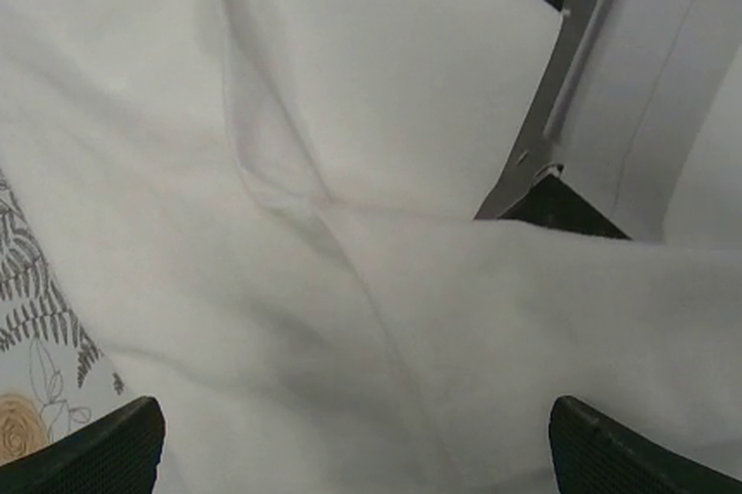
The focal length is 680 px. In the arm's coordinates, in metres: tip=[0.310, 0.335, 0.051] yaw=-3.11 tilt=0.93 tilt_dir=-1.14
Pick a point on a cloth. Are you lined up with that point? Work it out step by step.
Cloth: at (354, 351)
Spot straight below the gripper: (413, 394)
Error right in the picture ≈ -0.018 m
Error up in the picture ≈ 0.011 m
Picture right, in the arm's axes = (cos(yaw), sin(yaw)) = (cos(-3.11), sin(-3.11)) = (-1.000, -0.032)
Picture up, in the arm's axes = (-sin(yaw), cos(yaw)) = (0.032, -1.000)
Move = error right × picture right + error up × picture up = -0.018 × (-1.000, -0.032) + 0.011 × (0.032, -1.000) = (0.018, -0.010) m
Target = tip + move = (0.310, 0.335) + (0.018, -0.010) = (0.328, 0.325) m
Length of the move = √(0.018² + (-0.010)²) = 0.021 m
Lined up (within 0.02 m)? 0.021 ≥ 0.02, so no
